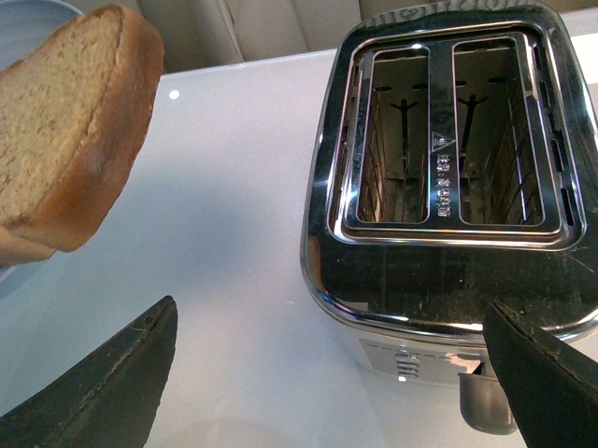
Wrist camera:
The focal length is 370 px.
Query: If a caption for this image read 'the bread located at (78, 98) is on the right, the toaster located at (451, 204) is on the left', would the caption contain an error?
Result: Yes.
Query: To keep the bread located at (78, 98) from colliding with the toaster located at (451, 204), which sideways direction in the image should it not be moved, left or right?
Result: Right.
Query: Moving at the same steady speed straight from the camera, which could the gripper reach first, the bread located at (78, 98) or the toaster located at (451, 204)?
Result: The bread.
